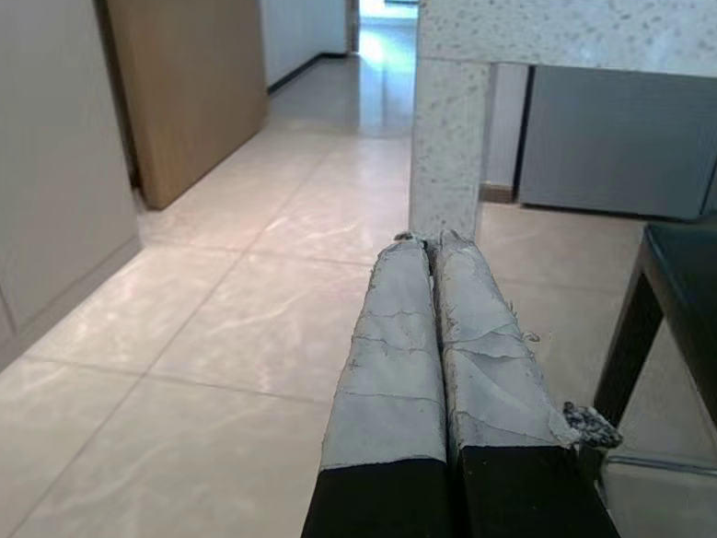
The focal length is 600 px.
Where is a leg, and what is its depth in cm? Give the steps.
Pixel: (452, 93)
Opposite edges: (413, 147), (485, 152)
Apparent size = sqrt((485 - 413)^2 + (152 - 147)^2) = 72 px
Real size: about 4.0 cm
Distance = focal length * real size / apparent size = 600 * 4.0 / 72 = 33.3 cm
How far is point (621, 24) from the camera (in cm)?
28.5
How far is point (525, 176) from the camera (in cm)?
210.2
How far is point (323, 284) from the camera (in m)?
1.709
